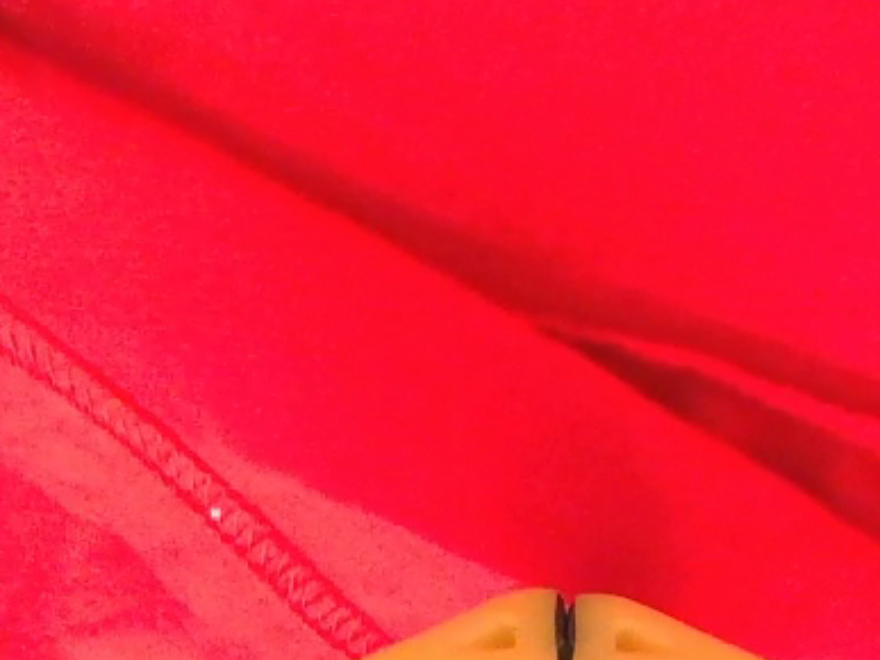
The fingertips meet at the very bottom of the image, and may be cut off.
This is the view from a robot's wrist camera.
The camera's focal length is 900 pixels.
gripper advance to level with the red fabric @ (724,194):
0.02 metres
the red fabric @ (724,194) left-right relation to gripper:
Right
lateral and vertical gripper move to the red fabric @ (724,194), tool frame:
0.02 metres to the right; 0.04 metres up
